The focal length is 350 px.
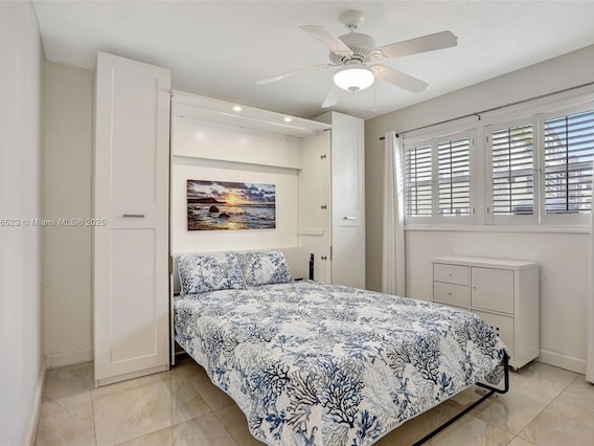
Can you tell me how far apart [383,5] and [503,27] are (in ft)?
3.03

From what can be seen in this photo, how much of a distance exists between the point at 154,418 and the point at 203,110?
2.46 metres

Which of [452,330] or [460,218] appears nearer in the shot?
[452,330]

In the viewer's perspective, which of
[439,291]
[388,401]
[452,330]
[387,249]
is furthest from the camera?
[387,249]

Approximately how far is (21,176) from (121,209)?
0.96 meters

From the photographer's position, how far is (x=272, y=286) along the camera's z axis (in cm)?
343

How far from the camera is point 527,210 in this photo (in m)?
3.02

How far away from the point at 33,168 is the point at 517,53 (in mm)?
3566

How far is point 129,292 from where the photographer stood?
2732 millimetres

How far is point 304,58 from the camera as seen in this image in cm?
282

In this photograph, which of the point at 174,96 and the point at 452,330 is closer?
the point at 452,330

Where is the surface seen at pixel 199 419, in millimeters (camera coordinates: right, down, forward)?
(-598, 1203, 2170)

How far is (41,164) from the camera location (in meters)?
2.66

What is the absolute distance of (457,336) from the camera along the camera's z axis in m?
2.10

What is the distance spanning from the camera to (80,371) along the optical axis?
2.88 metres

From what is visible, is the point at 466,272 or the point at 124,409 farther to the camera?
the point at 466,272

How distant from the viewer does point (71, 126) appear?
2995 millimetres

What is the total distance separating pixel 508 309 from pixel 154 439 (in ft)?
8.78

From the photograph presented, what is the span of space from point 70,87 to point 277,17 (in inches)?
76.0

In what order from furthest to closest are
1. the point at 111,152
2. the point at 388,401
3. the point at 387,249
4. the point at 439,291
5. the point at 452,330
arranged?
the point at 387,249 > the point at 439,291 > the point at 111,152 > the point at 452,330 > the point at 388,401

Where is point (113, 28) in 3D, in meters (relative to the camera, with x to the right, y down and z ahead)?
(-1.26, -1.33, 2.44)

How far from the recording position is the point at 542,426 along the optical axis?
79.6 inches

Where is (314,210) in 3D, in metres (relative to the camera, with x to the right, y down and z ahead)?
(0.20, -0.14, 4.06)
